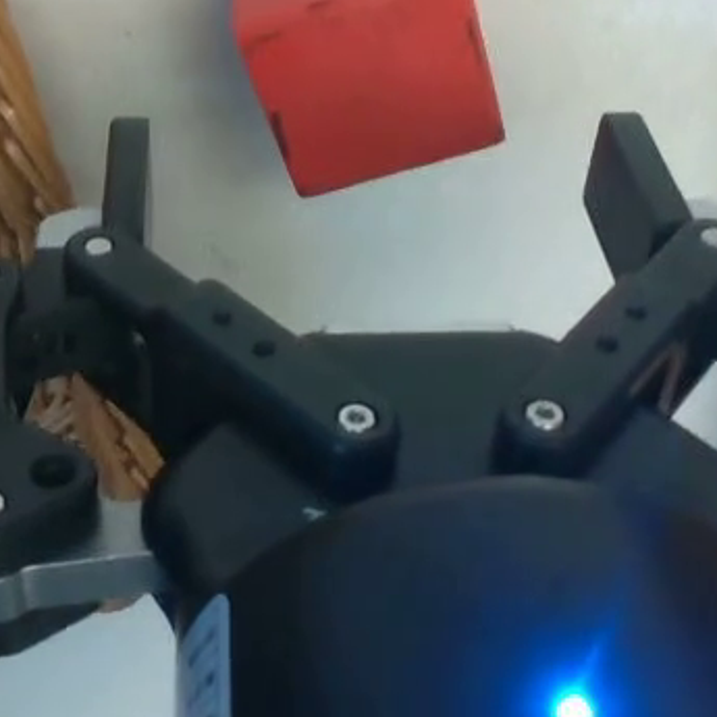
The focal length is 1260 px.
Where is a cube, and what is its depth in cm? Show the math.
Pixel: (366, 25)
Edge pixels: (246, 65), (474, 1)
Apparent size = √((474 - 246)² + (65 - 1)²) = 237 px
Physical size ≈ 4.8 cm
Depth = focal length · physical size / apparent size = 1260 · 4.8 / 237 = 25.5 cm
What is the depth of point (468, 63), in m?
0.26
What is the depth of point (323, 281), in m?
0.36
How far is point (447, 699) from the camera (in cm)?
10.1
